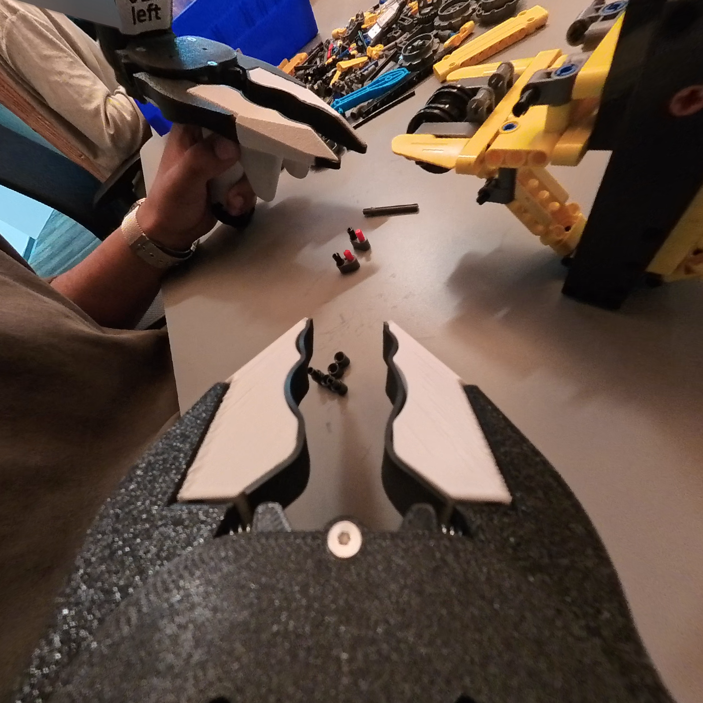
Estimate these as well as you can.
**Question:** Does the spot at pixel [675, 443] appear closer to the camera than the spot at pixel [152, 307] in this picture? Return a boolean.
**Answer:** true

**Question:** The spot at pixel [334, 337] or the spot at pixel [645, 455], farther from camera?
**Answer:** the spot at pixel [334, 337]

**Question:** How far is the spot at pixel [334, 337] away from the spot at pixel [60, 519]? (in cm) Round it.
**Answer:** approximately 20 centimetres

**Question:** how about the spot at pixel [60, 519], is it farther than 40 centimetres from the camera
Return a boolean.
**Answer:** false

**Question:** Please compare the spot at pixel [315, 342] and the spot at pixel [315, 509] and say which is nearer to the camera.
**Answer:** the spot at pixel [315, 509]

